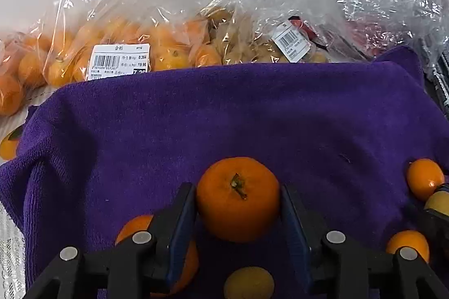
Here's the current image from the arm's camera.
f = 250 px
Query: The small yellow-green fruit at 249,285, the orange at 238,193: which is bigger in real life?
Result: the orange
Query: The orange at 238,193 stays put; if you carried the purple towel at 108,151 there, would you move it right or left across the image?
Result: right
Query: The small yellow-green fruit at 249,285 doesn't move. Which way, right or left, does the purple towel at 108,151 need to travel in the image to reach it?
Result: right
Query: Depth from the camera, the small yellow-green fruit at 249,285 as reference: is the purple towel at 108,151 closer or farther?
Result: farther
